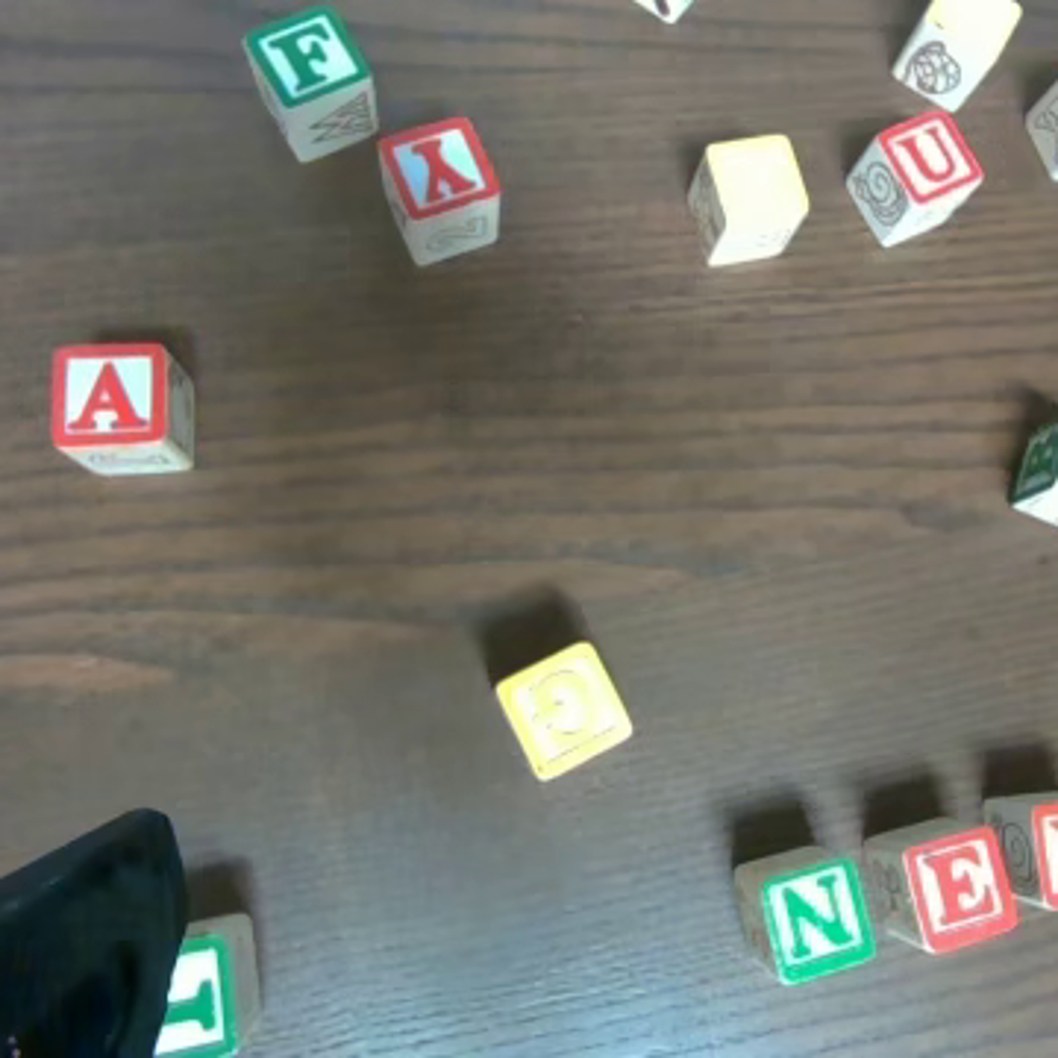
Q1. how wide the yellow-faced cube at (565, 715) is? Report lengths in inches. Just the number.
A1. 1.2

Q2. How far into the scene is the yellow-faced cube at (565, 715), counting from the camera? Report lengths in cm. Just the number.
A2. 26.9

